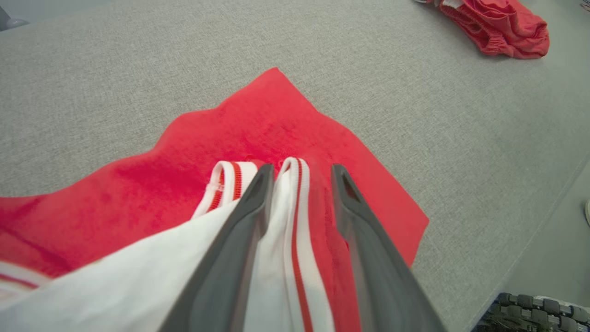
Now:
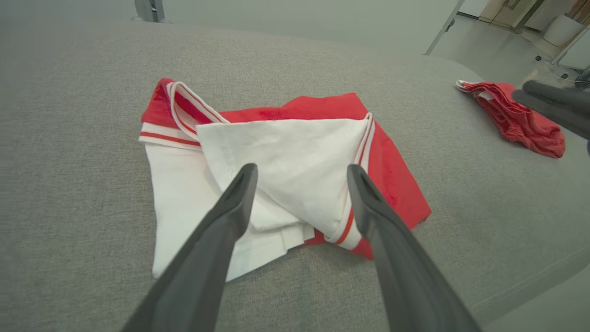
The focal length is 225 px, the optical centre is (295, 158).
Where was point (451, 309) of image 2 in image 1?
on the gripper
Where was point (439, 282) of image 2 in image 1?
on the gripper
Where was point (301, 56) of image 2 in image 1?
[189, 20]
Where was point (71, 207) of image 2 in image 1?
out of view
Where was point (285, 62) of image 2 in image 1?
[164, 41]
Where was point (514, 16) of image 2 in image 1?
out of view
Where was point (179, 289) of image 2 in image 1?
on the gripper
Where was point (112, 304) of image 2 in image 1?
out of view
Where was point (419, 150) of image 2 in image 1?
[389, 117]
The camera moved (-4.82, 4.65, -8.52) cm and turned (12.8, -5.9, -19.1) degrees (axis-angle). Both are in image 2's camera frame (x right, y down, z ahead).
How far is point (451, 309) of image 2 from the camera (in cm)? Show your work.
In image 1: it moves with the camera, so can't triangulate
Depth by eye: about 4.7 cm
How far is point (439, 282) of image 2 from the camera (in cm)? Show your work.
In image 1: it moves with the camera, so can't triangulate
Depth by eye: about 5.2 cm
